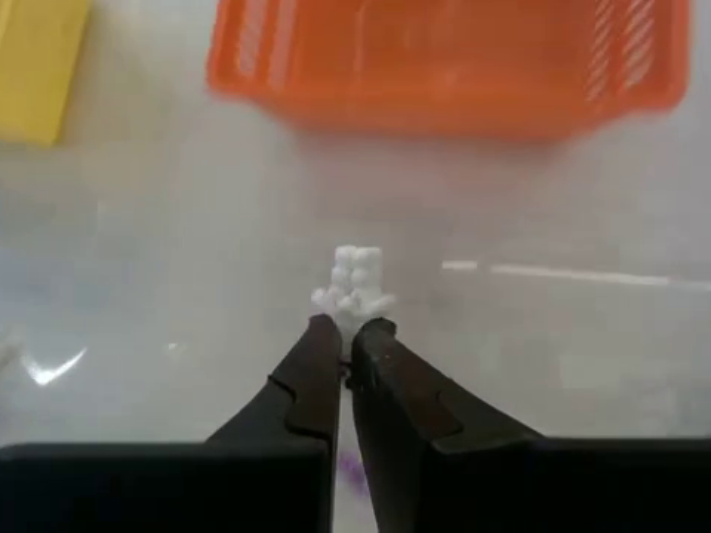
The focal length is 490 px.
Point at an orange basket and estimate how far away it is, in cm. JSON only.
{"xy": [513, 68], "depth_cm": 20.6}
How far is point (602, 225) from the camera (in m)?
0.20
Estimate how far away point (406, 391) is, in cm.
7.3
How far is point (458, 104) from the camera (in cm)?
16.3
